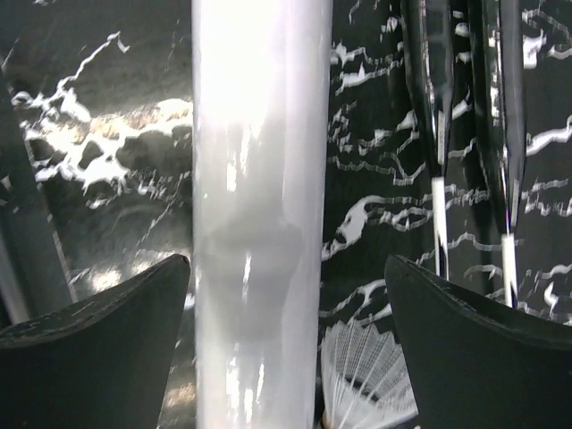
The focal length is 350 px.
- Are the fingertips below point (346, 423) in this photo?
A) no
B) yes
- A) no
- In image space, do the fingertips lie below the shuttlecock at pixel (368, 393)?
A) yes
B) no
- B) no
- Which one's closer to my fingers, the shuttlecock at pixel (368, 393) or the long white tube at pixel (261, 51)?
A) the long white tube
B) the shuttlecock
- A) the long white tube
